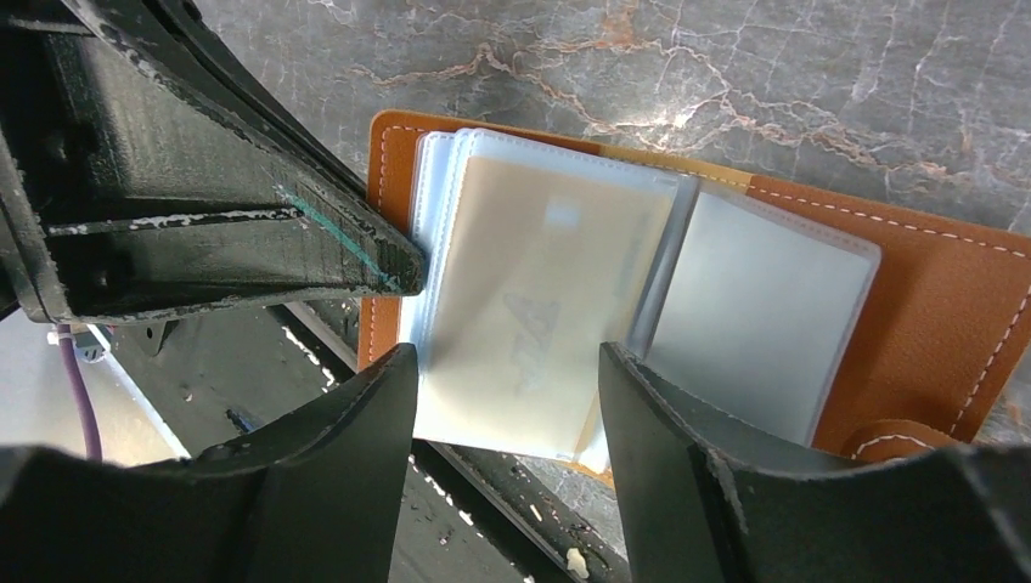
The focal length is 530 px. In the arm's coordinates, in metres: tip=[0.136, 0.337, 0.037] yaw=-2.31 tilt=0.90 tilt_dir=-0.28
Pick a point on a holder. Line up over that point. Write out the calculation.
Holder: at (936, 279)
Spot straight below the gripper: (508, 353)
Offset right in the image ≈ 0.097 m
Offset up in the image ≈ 0.024 m
Image right, in the arm's axes = (cos(yaw), sin(yaw)) = (cos(-2.31), sin(-2.31)) = (-0.674, -0.739)
Image up, in the arm's axes = (-sin(yaw), cos(yaw)) = (0.739, -0.674)
Move = offset right · image right + offset up · image up = 0.097 · (-0.674, -0.739) + 0.024 · (0.739, -0.674) = (-0.048, -0.088) m
New position = tip + move = (0.136, 0.337) + (-0.048, -0.088) = (0.088, 0.249) m
Distance to move = √((-0.048)² + (-0.088)²) = 0.100 m
Already lined up (within 0.02 m)? 0.100 ≥ 0.02, so no
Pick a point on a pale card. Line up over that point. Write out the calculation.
Pale card: at (536, 304)
Spot straight below the gripper: (508, 353)
Offset right in the image ≈ 0.009 m
Offset up in the image ≈ 0.015 m
Image right, in the arm's axes = (cos(yaw), sin(yaw)) = (cos(-2.31), sin(-2.31)) = (-0.674, -0.739)
Image up, in the arm's axes = (-sin(yaw), cos(yaw)) = (0.739, -0.674)
Move = offset right · image right + offset up · image up = 0.009 · (-0.674, -0.739) + 0.015 · (0.739, -0.674) = (0.005, -0.017) m
New position = tip + move = (0.136, 0.337) + (0.005, -0.017) = (0.141, 0.320) m
Distance to move = √(0.005² + (-0.017)²) = 0.018 m
Already lined up (within 0.02 m)? 0.018 < 0.02, so yes
